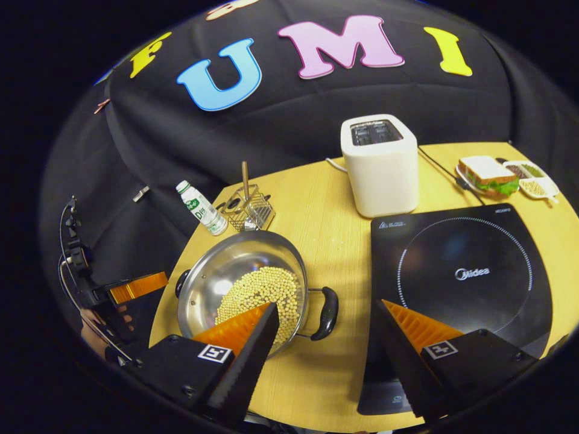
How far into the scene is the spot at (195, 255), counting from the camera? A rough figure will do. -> 592 mm
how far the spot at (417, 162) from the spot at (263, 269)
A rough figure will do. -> 354 mm
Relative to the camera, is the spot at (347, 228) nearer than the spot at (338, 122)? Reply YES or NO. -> YES
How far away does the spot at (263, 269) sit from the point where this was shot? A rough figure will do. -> 370 mm
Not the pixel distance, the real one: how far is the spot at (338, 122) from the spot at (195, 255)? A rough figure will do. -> 694 mm
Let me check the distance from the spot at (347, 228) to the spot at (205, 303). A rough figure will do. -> 344 mm
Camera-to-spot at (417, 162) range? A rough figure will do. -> 249 mm
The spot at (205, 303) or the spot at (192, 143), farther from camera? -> The spot at (192, 143)
